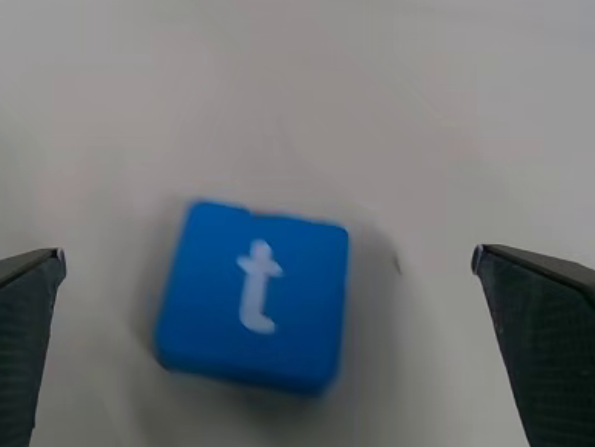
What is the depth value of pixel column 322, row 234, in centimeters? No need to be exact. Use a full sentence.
In this image, the depth of pixel column 322, row 234 is roughly 11 cm.
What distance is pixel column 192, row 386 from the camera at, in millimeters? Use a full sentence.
The camera is separated from pixel column 192, row 386 by 104 mm.
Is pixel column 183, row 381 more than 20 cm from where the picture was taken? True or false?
false
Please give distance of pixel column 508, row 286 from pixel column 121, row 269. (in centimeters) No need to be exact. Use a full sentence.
The segment joining pixel column 508, row 286 and pixel column 121, row 269 has a length of 7 cm.
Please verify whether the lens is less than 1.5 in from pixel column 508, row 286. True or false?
false
